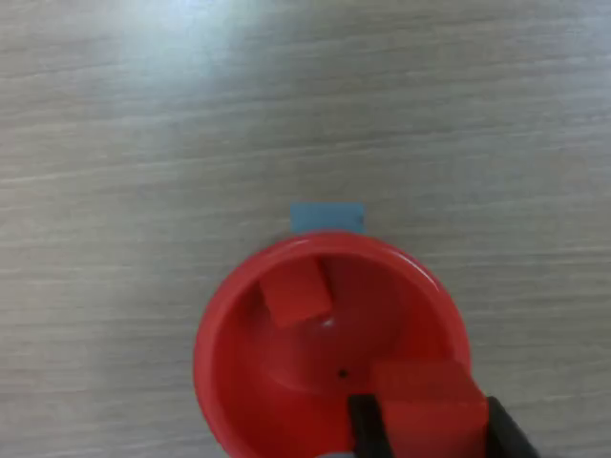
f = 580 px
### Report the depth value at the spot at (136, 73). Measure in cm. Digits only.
26

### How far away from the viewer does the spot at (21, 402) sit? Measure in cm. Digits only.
28

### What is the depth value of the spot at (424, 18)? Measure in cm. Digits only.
26

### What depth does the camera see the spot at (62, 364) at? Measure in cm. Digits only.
28

